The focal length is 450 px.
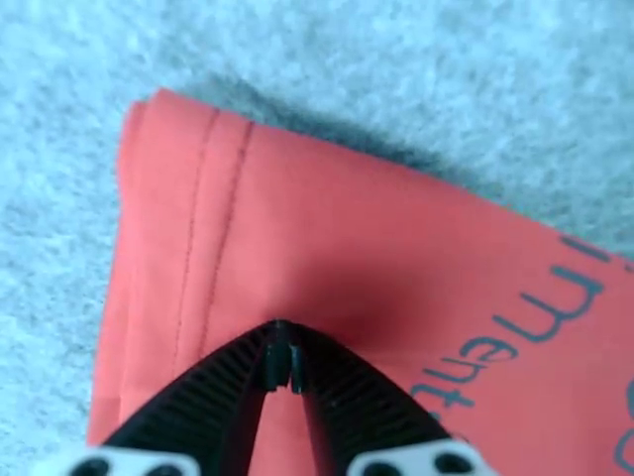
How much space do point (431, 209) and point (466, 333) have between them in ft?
0.128

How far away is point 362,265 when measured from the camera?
0.398 feet

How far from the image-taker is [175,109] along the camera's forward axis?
0.366ft

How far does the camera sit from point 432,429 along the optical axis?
0.275 feet

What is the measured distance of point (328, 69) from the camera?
0.353ft

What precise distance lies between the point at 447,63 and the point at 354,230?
4.5cm

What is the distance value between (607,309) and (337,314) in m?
0.077

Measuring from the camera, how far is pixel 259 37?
105 millimetres

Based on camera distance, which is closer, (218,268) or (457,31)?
(457,31)

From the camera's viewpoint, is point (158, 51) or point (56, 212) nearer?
point (158, 51)

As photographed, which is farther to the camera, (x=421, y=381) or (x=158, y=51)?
(x=421, y=381)

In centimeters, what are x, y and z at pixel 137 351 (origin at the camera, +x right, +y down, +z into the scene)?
(-5.3, 3.6, 14.1)

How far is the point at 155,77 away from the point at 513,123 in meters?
0.089

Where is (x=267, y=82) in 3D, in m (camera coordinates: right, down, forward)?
(-0.009, -0.037, 0.111)

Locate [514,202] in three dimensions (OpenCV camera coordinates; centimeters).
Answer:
(5.7, -0.9, 12.3)

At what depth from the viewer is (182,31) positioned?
0.344 ft

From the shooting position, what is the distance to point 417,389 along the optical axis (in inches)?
5.51

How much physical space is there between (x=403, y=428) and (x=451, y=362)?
5.6 cm

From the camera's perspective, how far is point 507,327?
0.128m

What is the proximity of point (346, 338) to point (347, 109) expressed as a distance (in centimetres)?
6.5

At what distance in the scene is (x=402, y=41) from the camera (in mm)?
103
